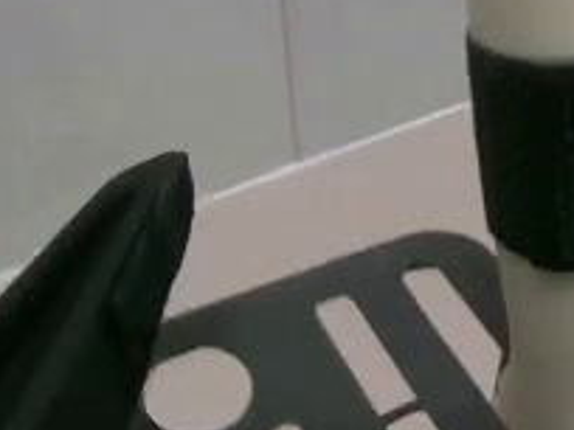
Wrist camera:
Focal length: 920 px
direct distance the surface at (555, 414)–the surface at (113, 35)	33 centimetres
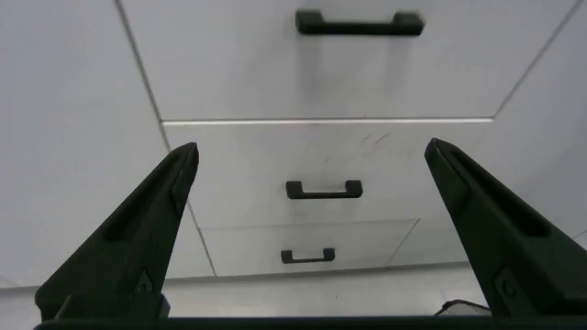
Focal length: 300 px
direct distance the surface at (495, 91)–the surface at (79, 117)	44 centimetres
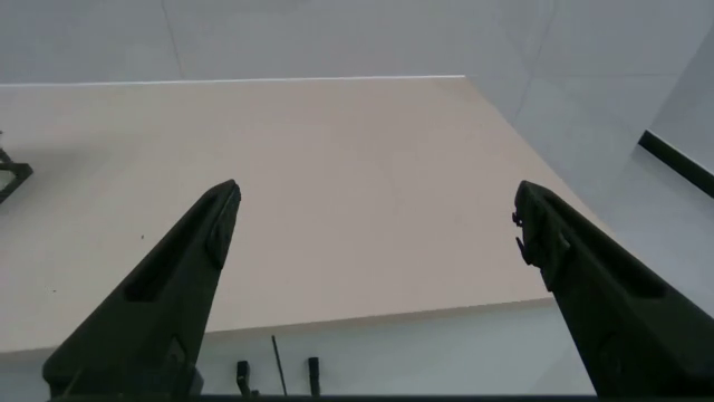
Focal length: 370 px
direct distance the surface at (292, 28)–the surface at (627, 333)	78 centimetres
